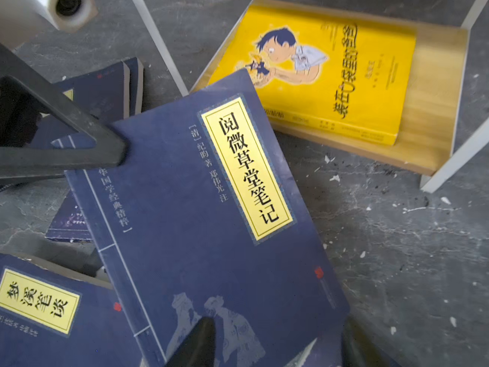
Input: Which would a lidar pulse from the camera bounce back from sooner: the navy book located at [202, 228] or the yellow book located at [327, 67]?
Output: The navy book.
Input: Would tapping the yellow book located at [327, 67] from the left move it closer to the middle of the image?
Output: No.
Input: A curtain drawn sideways across the camera's view hides the yellow book located at [327, 67] sooner than the navy book located at [202, 228]. Was it drawn from the right or left?
Output: Right.
